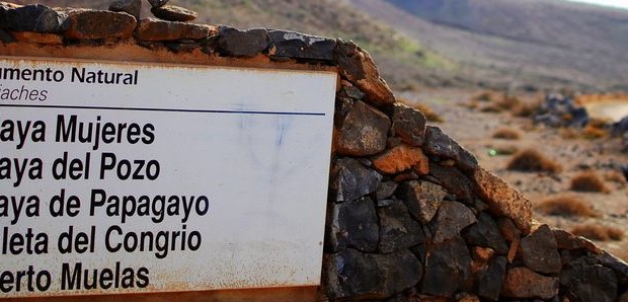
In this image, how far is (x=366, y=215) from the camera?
5842mm

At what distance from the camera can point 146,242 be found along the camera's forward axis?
17.1ft

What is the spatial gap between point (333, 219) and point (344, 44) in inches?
43.1

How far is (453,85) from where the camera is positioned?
152ft

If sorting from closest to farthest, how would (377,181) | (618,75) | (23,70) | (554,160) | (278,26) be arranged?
(23,70) < (377,181) < (554,160) < (278,26) < (618,75)

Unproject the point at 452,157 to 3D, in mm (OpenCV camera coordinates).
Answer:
(903, 43, 6103)

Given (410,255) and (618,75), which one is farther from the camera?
(618,75)

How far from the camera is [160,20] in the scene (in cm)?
538

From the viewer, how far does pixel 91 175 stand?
509 cm

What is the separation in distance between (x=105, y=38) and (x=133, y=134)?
22.5 inches

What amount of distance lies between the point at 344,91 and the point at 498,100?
105 feet

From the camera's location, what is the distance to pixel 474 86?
157 feet

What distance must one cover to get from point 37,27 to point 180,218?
130 cm

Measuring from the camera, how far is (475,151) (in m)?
21.0

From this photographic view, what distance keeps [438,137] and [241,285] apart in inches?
63.3

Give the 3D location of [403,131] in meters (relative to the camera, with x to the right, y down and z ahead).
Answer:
(0.57, -0.13, 5.94)

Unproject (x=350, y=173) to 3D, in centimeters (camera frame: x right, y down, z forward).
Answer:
(23, 14, 580)

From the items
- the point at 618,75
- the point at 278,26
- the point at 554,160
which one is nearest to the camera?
the point at 554,160

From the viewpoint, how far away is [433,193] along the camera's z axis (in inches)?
238

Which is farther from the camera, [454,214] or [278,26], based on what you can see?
[278,26]

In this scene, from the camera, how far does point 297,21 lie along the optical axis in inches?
1677

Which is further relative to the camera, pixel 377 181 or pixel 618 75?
pixel 618 75

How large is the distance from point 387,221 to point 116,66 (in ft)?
6.37
